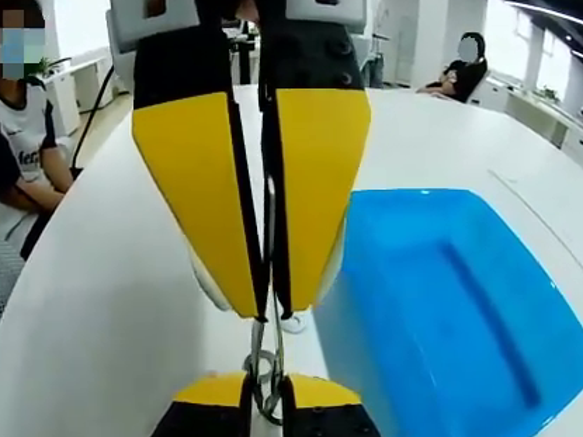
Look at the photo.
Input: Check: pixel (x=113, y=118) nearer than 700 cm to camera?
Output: Yes.
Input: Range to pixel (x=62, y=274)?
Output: 17.8 cm.
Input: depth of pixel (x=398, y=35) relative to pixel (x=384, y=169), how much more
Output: 338.9 cm.
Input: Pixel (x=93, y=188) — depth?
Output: 27.6 cm.
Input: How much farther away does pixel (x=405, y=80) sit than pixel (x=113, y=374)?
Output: 403.1 cm.
